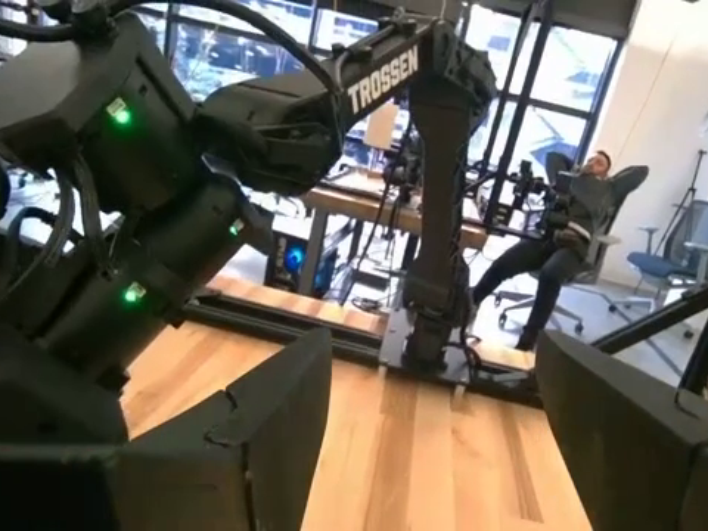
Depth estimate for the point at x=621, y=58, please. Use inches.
140.5 in
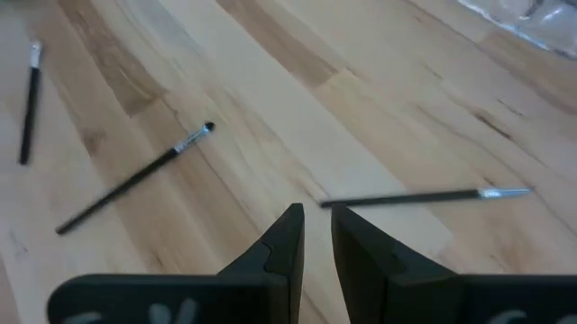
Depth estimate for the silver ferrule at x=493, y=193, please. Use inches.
7.5 in
